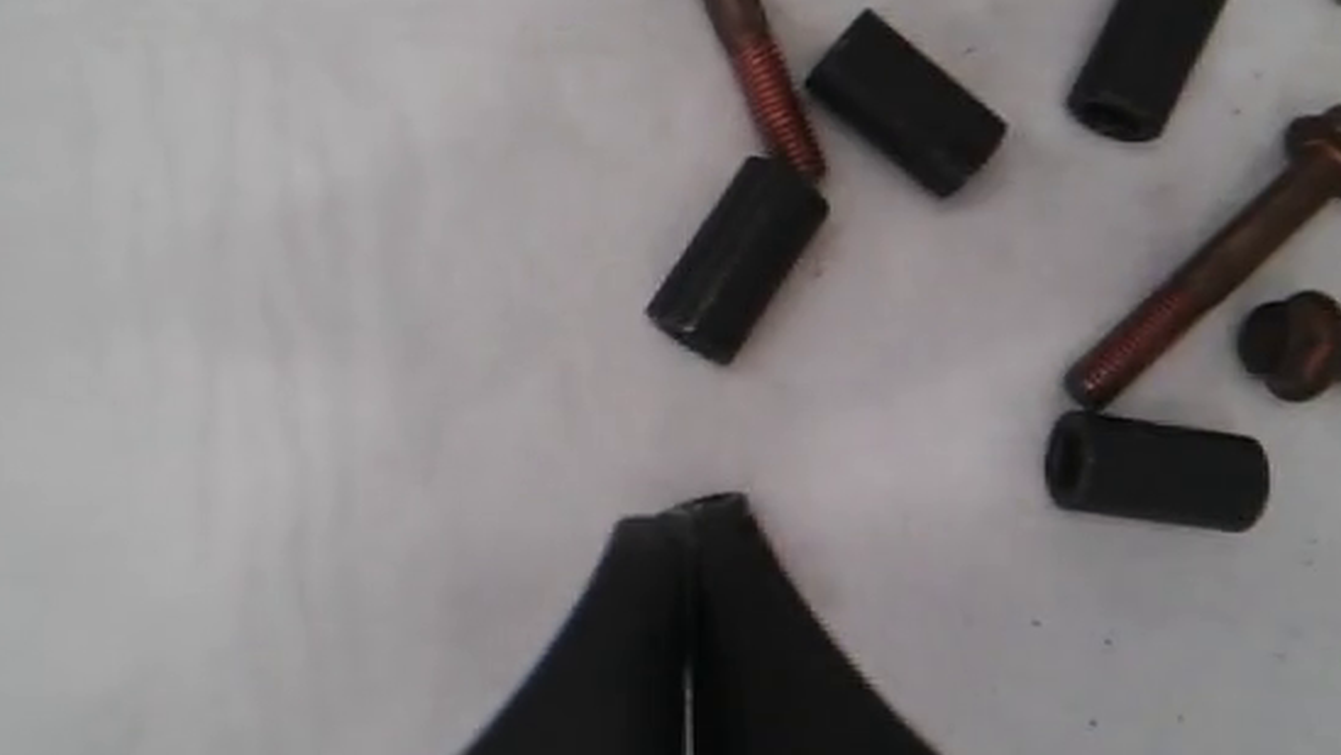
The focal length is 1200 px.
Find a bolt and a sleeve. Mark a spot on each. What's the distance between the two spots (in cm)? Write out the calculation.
Bolt: pixel (1224, 252), depth ≈ 21.6 cm
Sleeve: pixel (736, 257), depth ≈ 20.2 cm
Gap across the image ≈ 8.7 cm
Depth gap = 21.6 - 20.2 = 1.4 cm
Distance = √(gap across the image² + depth gap²) = √(8.7² + 1.4²) = 8.8 cm
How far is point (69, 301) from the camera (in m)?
0.200
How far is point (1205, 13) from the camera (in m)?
0.215
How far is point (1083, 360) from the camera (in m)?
0.217
